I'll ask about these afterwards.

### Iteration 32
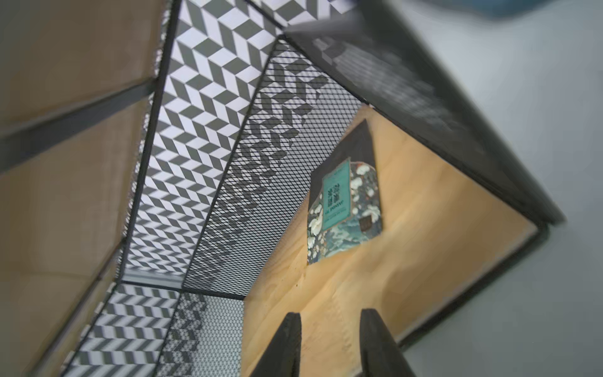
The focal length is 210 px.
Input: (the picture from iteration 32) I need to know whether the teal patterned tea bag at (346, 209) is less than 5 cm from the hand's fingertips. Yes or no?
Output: No

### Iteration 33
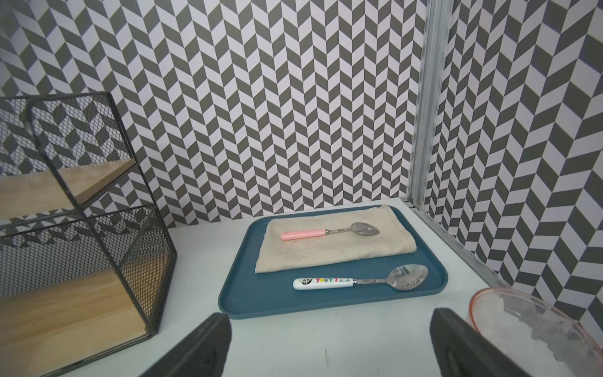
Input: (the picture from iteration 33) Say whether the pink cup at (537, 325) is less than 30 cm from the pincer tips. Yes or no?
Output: Yes
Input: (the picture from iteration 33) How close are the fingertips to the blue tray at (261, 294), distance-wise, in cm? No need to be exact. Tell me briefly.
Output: My estimate: 22 cm.
